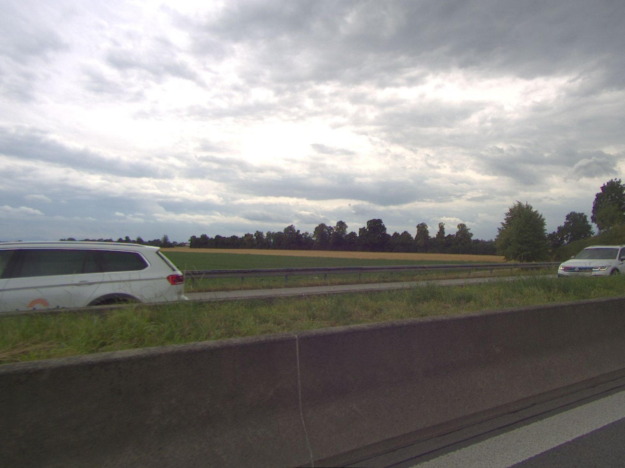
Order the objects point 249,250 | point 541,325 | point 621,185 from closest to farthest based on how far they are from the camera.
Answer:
point 541,325
point 249,250
point 621,185

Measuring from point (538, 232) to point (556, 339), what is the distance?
44.2 meters

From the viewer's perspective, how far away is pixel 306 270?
694 cm

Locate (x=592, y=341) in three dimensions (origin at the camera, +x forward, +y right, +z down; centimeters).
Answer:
(436, 329, 121)

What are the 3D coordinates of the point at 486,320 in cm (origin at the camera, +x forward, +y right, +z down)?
(358, 165, 79)

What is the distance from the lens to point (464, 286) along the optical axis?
5117 millimetres

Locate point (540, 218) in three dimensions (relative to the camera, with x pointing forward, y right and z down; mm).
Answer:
(50577, 30819, -2004)

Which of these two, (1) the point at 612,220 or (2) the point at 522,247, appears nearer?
(2) the point at 522,247

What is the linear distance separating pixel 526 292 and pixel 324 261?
3.41 m

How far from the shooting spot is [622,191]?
56.3m

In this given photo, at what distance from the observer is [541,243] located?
135ft

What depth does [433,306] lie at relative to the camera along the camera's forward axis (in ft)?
13.1

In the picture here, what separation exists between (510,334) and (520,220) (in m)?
44.7

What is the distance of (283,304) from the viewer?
3.98 m

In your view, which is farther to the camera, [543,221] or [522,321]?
[543,221]

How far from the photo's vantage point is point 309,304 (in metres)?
3.96

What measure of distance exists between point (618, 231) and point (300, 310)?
60.4 m

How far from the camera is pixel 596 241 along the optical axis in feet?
155

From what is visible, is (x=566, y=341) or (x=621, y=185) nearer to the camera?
(x=566, y=341)

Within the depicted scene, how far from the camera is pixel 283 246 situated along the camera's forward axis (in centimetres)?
688

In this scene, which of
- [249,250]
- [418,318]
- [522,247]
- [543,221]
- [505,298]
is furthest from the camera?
[543,221]

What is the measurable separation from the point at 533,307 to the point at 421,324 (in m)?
1.61

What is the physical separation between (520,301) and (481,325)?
143cm
